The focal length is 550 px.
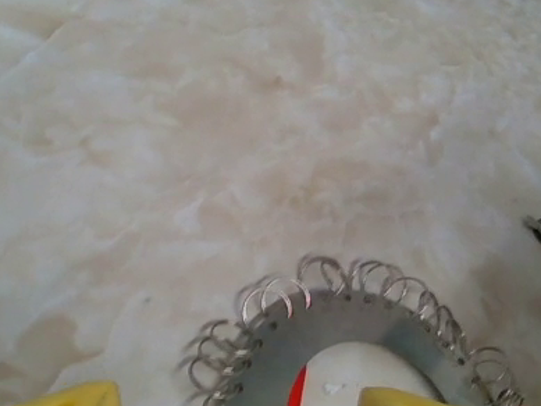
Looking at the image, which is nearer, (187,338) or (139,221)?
(187,338)

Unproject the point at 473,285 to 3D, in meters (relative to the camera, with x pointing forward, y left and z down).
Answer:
(0.319, -0.116, 0.047)

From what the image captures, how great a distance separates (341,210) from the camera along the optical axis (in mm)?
315

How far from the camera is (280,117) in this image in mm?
339

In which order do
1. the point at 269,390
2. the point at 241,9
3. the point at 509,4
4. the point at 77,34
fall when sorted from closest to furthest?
1. the point at 269,390
2. the point at 77,34
3. the point at 241,9
4. the point at 509,4

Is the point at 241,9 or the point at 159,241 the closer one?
the point at 159,241

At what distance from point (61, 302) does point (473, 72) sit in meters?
0.362

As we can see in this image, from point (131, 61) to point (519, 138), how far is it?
0.286m

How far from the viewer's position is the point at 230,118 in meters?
0.323

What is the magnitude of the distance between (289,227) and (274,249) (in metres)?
0.018

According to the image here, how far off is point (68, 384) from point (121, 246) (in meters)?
0.067

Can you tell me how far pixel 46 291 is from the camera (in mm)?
229

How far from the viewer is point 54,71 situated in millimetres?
295

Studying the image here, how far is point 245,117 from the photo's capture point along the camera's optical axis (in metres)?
0.328

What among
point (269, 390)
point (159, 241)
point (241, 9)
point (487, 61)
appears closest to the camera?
point (269, 390)

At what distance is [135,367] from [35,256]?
6.6 cm

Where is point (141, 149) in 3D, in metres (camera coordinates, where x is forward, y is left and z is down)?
(0.288, 0.069, -0.028)

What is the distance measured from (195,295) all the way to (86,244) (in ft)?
0.182

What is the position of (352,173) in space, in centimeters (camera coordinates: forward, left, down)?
(33.5, -4.9, -1.8)

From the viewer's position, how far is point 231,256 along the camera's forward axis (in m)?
0.272

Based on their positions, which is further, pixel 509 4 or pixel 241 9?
pixel 509 4

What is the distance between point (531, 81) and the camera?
0.470 m

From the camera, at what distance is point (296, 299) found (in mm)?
269
